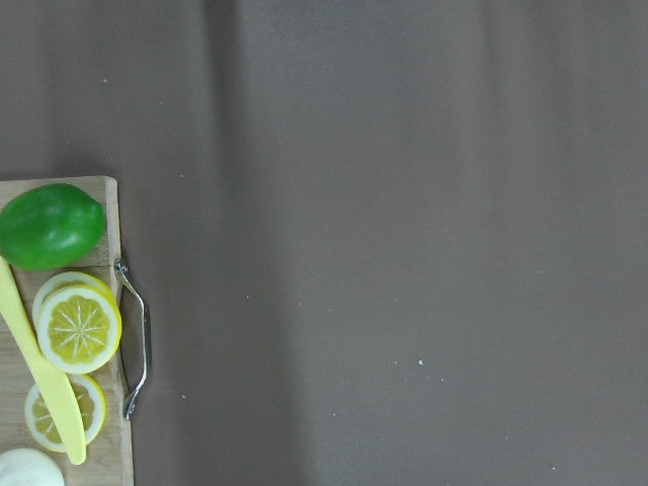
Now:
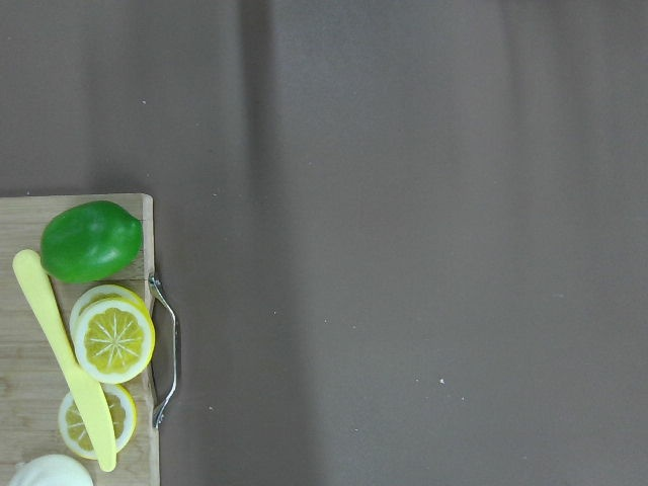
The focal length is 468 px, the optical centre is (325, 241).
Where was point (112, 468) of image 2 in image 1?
[82, 460]
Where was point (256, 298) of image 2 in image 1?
[228, 282]
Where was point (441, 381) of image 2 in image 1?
[421, 362]
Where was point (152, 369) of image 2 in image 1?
[121, 358]
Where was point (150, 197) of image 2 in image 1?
[114, 180]
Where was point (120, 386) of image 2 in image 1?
[88, 376]
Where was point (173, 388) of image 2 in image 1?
[144, 377]
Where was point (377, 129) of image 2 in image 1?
[349, 104]
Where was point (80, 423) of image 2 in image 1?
[47, 416]
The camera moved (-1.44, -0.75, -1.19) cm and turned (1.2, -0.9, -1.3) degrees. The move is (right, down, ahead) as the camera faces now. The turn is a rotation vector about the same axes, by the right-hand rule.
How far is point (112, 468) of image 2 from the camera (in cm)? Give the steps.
Same point in image 1: (82, 460)
Lens distortion: small
Without the rotation = (82, 460) rotated by (-1.2, 0.9, 1.3) degrees = (84, 465)
Disparity in x = 84 - 112 = -28 px
Pixels from centre = 84 - 325 = -241 px
Depth = (focal length * move right - pixels from centre * move ahead) / disparity = (468 * (-1.44) - (-241) * (-1.19)) / (-28) = (-673.92 - 286.79) / (-28) = -960.71 / (-28) = 34.3 cm
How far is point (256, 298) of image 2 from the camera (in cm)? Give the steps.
Same point in image 1: (228, 282)
Lens distortion: small
Without the rotation = (228, 282) rotated by (-1.2, 0.9, 1.3) degrees = (234, 290)
Disparity in x = 234 - 256 = -22 px
Pixels from centre = 234 - 325 = -91 px
Depth = (focal length * move right - pixels from centre * move ahead) / disparity = (468 * (-1.44) - (-91) * (-1.19)) / (-22) = (-673.92 - 108.29) / (-22) = -782.21 / (-22) = 35.6 cm
